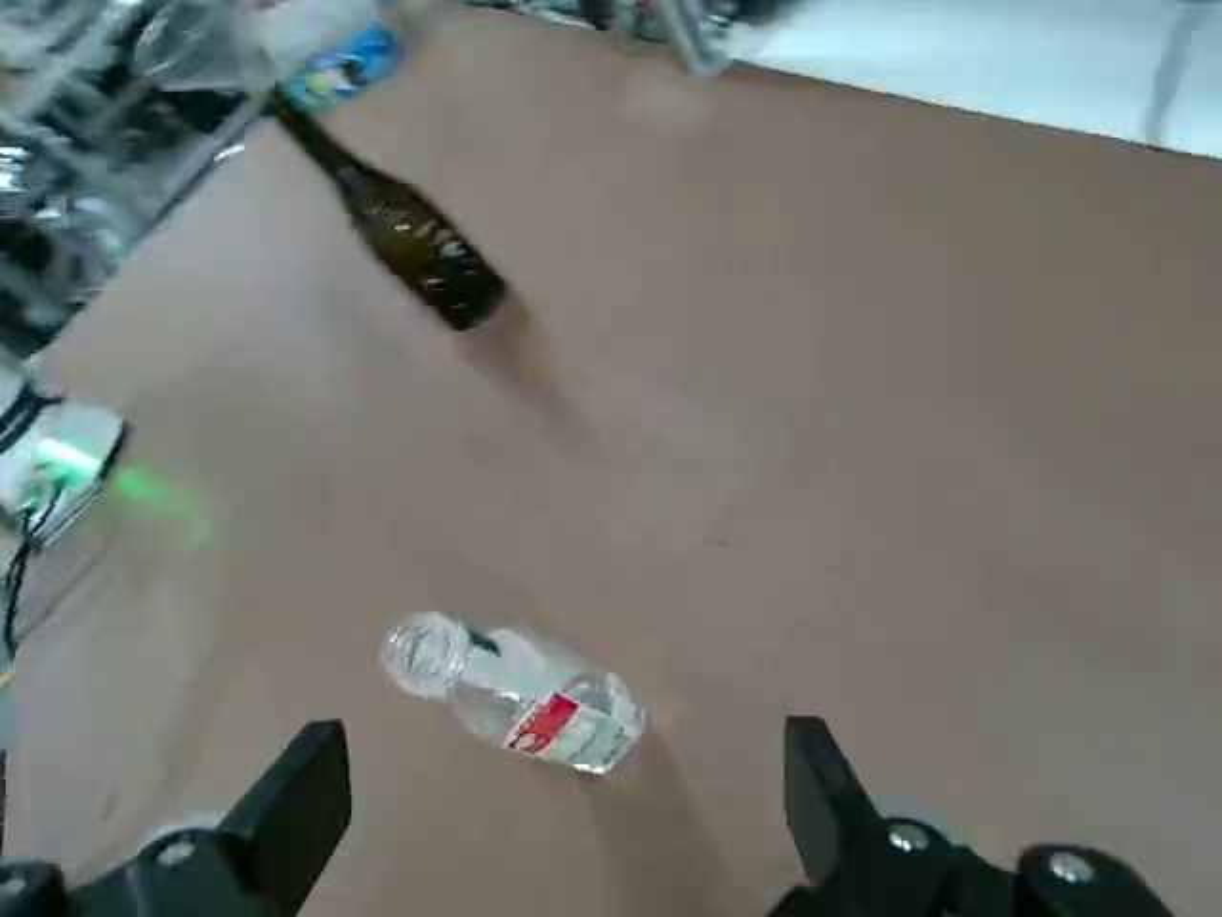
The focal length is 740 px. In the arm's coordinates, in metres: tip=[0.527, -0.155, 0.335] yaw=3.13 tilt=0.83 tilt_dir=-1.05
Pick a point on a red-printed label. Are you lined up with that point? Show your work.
Red-printed label: pixel (548, 717)
Going straight down, the gripper lands at: (900, 849)
Offset right in the picture ≈ -0.161 m
Offset up in the picture ≈ 0.068 m
Picture right, in the arm's axes = (cos(yaw), sin(yaw)) = (cos(3.13), sin(3.13)) = (-1.000, 0.012)
Picture up, in the arm's axes = (-sin(yaw), cos(yaw)) = (-0.012, -1.000)
Move = offset right * picture right + offset up * picture up = -0.161 * (-1.000, 0.012) + 0.068 * (-0.012, -1.000) = (0.160, -0.070) m
New position = tip + move = (0.527, -0.155) + (0.160, -0.070) = (0.687, -0.225) m
Length of the move = sqrt(0.160^2 + (-0.070)^2) = 0.175 m
Lined up (within 0.02 m)? 0.175 >= 0.02, so no
